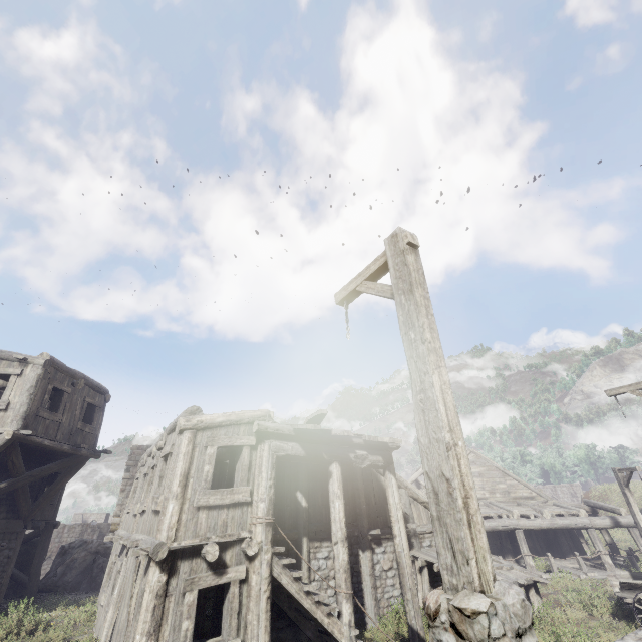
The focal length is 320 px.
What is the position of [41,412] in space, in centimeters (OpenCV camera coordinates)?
(-1052, 346, 1209)

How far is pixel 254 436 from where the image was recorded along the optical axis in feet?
28.9

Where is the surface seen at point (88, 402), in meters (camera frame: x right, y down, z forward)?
(-10.76, 3.79, 14.88)

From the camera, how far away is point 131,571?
27.0 feet

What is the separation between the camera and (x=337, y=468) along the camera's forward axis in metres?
9.55

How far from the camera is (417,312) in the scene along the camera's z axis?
133 inches

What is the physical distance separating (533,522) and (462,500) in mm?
20185

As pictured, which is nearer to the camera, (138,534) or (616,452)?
(138,534)

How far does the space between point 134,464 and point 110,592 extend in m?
16.4

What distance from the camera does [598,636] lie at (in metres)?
8.48

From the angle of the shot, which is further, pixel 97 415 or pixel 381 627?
pixel 97 415

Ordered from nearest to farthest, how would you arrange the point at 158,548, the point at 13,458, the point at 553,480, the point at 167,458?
the point at 158,548
the point at 167,458
the point at 13,458
the point at 553,480

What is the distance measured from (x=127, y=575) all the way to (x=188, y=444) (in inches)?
167

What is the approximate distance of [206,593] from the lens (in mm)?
10133

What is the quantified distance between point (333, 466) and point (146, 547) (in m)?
4.96

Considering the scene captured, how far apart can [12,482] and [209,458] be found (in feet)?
32.9

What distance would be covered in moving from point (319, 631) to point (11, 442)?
11706 mm

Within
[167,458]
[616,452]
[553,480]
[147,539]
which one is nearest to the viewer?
[147,539]

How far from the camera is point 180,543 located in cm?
687

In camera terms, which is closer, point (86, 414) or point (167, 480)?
point (167, 480)

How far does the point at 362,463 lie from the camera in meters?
10.2

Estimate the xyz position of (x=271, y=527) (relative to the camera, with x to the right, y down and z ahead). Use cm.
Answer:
(-122, 506, 789)

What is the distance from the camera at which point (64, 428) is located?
13266mm
